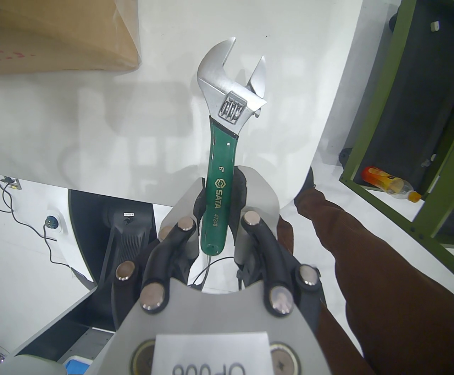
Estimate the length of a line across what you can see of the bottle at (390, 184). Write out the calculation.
Physical size ≈ 6.2 cm
Edge pixels: (387, 193), (395, 176)
Size in pixels = √((395 − 387)² + (193 − 176)²) = 19 px
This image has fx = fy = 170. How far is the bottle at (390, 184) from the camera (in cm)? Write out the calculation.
Distance from the camera = focal length × physical size ÷ size in pixels = 170 × 6.2 ÷ 19 = 55.5 cm
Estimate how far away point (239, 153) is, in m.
0.144
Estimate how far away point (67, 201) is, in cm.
53.6
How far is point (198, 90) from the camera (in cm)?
12.9
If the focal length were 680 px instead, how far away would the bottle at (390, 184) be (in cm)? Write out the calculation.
Distance from the camera = focal length × physical size ÷ size in pixels = 680 × 6.2 ÷ 19 = 221.9 cm
